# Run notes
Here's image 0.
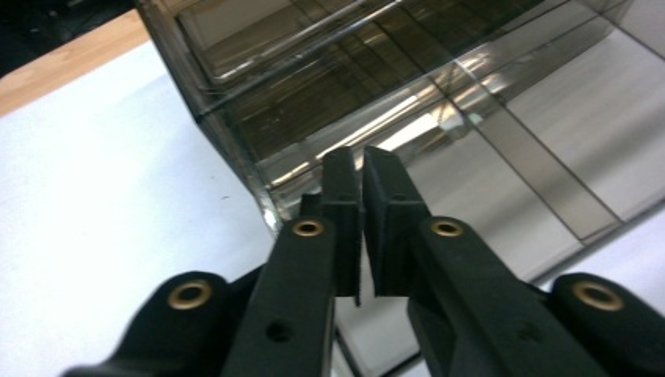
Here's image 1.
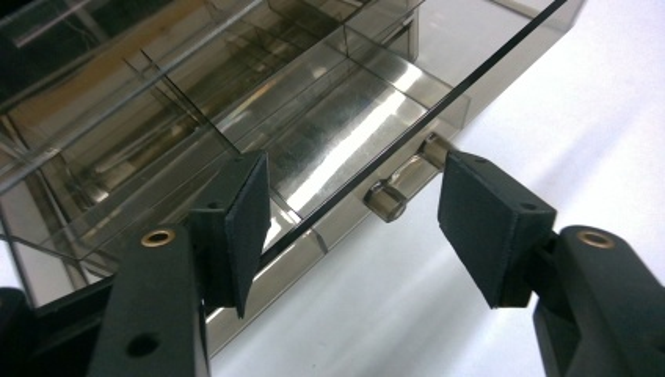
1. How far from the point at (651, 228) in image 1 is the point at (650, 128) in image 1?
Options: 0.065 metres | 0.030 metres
0.065 metres
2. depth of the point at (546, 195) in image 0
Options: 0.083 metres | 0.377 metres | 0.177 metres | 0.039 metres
0.177 metres
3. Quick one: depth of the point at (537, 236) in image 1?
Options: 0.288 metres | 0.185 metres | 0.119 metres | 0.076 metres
0.076 metres
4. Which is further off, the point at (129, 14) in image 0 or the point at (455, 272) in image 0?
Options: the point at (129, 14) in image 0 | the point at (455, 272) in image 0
the point at (129, 14) in image 0
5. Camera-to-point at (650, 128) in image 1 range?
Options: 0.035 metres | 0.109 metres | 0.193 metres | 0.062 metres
0.193 metres
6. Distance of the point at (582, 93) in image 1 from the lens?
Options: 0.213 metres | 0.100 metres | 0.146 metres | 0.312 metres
0.213 metres
